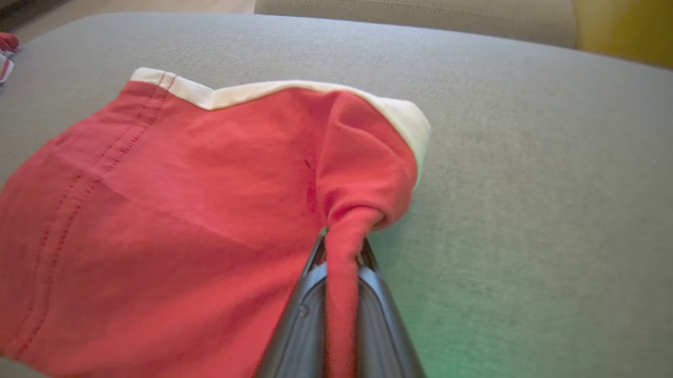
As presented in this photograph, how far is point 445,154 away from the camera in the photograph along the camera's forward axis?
0.621ft

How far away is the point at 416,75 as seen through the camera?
254mm

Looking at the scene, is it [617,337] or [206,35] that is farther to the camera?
[206,35]

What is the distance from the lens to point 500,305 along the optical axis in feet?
0.433

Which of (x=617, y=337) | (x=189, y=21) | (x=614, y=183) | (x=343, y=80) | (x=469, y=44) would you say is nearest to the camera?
(x=617, y=337)

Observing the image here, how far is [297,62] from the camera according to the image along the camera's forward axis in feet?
0.876

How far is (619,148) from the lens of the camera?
19.8cm

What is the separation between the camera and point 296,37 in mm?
308

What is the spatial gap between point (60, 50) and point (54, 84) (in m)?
0.108

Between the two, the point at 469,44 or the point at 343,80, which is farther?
the point at 469,44

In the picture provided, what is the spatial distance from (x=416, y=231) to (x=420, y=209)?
1.6 cm

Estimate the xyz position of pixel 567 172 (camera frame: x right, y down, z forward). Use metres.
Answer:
(0.163, -0.011, 0.182)

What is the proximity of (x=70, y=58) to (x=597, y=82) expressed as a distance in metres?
0.589

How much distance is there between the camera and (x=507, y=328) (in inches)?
4.98

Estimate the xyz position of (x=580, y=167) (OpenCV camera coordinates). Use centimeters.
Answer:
(17.6, -1.6, 18.5)

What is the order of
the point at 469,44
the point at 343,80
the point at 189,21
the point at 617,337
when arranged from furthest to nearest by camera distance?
the point at 189,21, the point at 469,44, the point at 343,80, the point at 617,337

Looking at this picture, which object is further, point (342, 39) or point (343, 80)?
point (342, 39)

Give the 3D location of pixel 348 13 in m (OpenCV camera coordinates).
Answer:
(0.021, -0.317, 0.471)

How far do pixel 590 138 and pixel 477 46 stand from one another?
154 millimetres

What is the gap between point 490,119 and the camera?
0.699 feet

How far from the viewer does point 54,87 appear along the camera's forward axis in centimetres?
25.5

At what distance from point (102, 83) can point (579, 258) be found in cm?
41.5

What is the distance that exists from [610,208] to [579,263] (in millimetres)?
55
